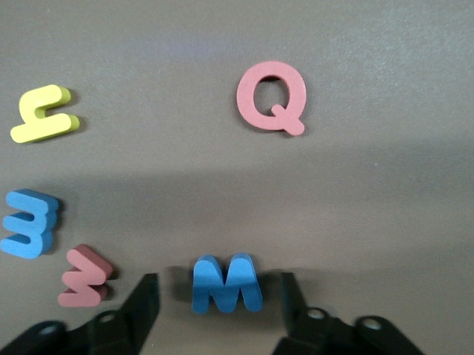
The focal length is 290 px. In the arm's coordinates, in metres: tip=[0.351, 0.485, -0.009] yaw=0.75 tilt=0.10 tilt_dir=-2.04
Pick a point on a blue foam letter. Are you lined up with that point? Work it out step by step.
Blue foam letter: at (208, 284)
Spot straight below the gripper: (220, 282)
Gap right in the image ≈ -0.004 m
Gap up in the image ≈ 0.008 m
Image right, in the arm's axes = (cos(yaw), sin(yaw)) = (cos(0.75), sin(0.75)) = (0.732, 0.682)
Image up, in the arm's axes = (-sin(yaw), cos(yaw)) = (-0.682, 0.732)
Move = gap right * image right + gap up * image up = -0.004 * (0.732, 0.682) + 0.008 * (-0.682, 0.732) = (-0.008, 0.003) m
Target = tip + move = (0.351, 0.485) + (-0.008, 0.003) = (0.343, 0.488) m
Length of the move = sqrt((-0.008)^2 + 0.003^2) = 0.009 m
Lined up (within 0.02 m)? 0.009 < 0.02, so yes
